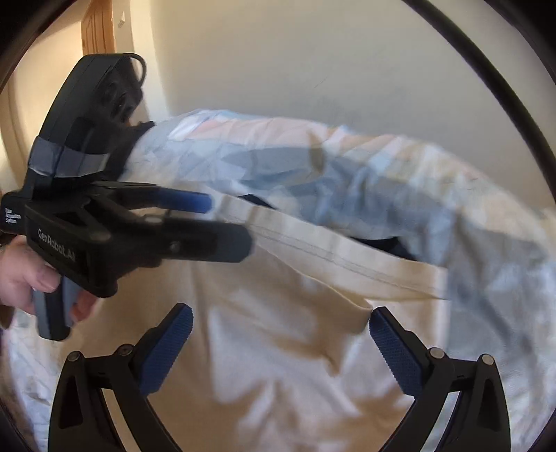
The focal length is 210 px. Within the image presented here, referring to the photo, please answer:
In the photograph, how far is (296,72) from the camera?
1.545ft

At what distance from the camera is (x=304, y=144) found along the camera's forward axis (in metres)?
0.222

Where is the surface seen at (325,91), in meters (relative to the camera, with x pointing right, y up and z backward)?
(0.127, 0.420, -0.480)

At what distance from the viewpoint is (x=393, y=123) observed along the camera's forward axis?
0.446 metres

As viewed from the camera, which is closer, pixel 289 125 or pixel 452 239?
pixel 452 239

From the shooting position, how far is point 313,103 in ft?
1.717

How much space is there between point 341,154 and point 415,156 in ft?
0.279

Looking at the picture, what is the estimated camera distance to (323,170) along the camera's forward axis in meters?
0.201

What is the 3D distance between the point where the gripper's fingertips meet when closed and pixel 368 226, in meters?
0.106

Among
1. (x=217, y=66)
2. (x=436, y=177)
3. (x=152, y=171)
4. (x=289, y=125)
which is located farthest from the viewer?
(x=217, y=66)

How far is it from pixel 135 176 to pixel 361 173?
40.1cm

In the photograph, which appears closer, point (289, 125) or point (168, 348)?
point (168, 348)

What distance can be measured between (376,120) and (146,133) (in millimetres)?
576

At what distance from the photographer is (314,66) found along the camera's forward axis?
1.430 ft

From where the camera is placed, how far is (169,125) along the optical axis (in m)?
0.338

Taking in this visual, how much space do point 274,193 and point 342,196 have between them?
7.2 centimetres

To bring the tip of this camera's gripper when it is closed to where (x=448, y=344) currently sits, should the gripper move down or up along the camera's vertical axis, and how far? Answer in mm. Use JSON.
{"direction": "down", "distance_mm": 48}

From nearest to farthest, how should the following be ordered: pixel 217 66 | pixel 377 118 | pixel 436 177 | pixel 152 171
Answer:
pixel 436 177, pixel 152 171, pixel 377 118, pixel 217 66

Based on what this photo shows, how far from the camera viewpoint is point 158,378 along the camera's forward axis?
6.2 centimetres

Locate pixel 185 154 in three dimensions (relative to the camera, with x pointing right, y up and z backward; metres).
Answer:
(-0.142, 0.131, -0.279)

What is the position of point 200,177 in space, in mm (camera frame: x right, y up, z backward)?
(-107, 87, -264)

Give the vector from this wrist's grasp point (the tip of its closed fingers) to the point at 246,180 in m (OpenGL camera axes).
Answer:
(-0.040, 0.108, -0.108)

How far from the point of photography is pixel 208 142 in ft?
0.896

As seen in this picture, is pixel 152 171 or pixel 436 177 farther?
pixel 152 171

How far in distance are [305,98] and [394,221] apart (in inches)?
21.15

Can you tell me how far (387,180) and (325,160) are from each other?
6.6 cm

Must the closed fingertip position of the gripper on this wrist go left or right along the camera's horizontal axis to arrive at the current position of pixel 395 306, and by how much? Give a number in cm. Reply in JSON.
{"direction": "right", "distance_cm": 8.3}
